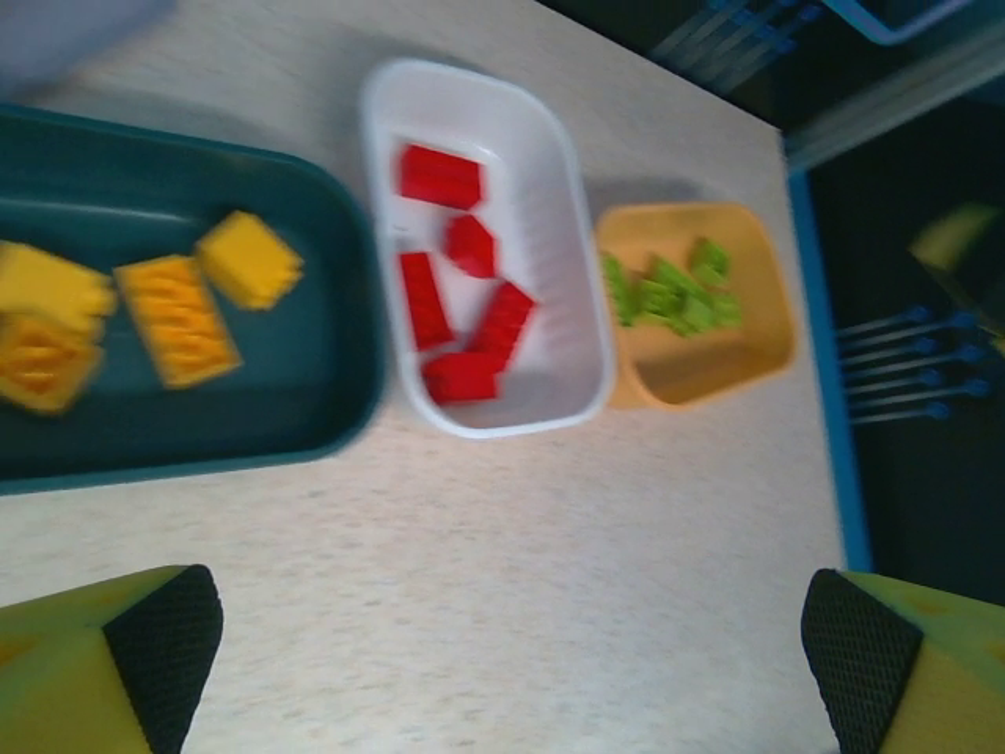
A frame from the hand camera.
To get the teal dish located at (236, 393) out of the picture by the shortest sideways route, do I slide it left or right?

Left.

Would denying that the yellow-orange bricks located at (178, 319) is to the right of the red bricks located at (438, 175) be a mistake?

No.

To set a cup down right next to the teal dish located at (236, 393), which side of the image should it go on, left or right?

Left.

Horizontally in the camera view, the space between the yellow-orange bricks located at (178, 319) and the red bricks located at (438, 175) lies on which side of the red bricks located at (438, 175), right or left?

Left.

